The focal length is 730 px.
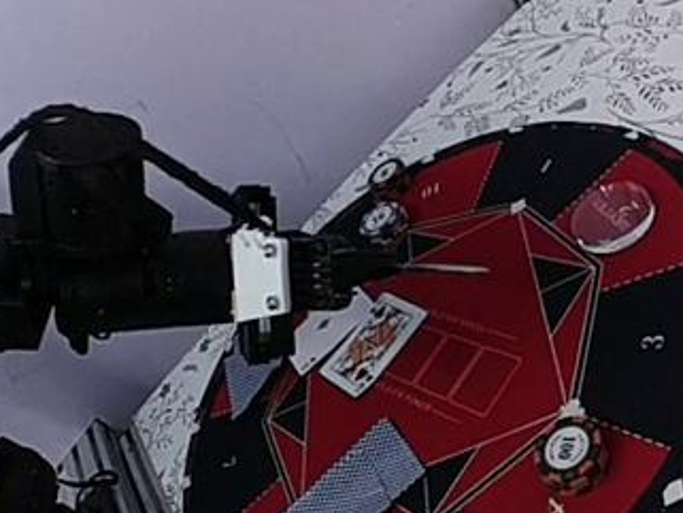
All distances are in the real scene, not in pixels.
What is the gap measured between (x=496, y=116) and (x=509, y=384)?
12.60 inches

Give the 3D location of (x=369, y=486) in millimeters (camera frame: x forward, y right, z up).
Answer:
(462, 17, -151)

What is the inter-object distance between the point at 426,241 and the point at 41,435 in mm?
499

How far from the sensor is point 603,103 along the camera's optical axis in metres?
0.587

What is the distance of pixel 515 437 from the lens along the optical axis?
1.363ft

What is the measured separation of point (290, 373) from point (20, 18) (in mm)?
438

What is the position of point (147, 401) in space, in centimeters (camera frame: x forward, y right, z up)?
(74.2, -20.7, -14.9)

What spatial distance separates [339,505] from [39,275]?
9.57 inches

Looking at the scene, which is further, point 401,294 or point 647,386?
point 401,294

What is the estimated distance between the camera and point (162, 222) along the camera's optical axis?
40.5 centimetres

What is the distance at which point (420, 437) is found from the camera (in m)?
0.465

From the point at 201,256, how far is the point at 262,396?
23.6cm

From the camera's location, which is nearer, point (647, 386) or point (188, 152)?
point (647, 386)

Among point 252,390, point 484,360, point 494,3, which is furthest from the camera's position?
point 494,3

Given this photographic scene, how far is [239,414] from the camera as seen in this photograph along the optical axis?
2.006ft

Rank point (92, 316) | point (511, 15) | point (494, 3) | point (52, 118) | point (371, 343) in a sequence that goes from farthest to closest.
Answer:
point (494, 3)
point (511, 15)
point (371, 343)
point (92, 316)
point (52, 118)

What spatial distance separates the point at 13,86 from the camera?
667mm

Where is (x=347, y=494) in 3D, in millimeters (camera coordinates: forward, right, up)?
(468, 3, -159)

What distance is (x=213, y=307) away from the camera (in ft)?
1.337

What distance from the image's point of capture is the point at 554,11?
0.756 metres

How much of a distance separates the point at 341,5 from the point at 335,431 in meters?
0.493

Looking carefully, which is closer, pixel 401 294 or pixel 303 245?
pixel 303 245

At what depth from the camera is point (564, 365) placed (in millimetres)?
429
